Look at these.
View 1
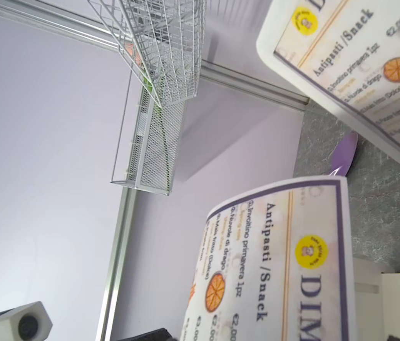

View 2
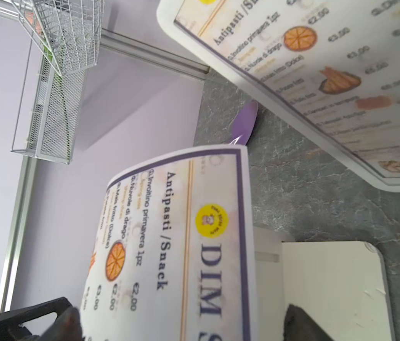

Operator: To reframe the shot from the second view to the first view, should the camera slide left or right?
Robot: Left.
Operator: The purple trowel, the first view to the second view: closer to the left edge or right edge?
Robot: Left edge.
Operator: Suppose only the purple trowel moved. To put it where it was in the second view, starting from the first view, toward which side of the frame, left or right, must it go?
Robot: Left.
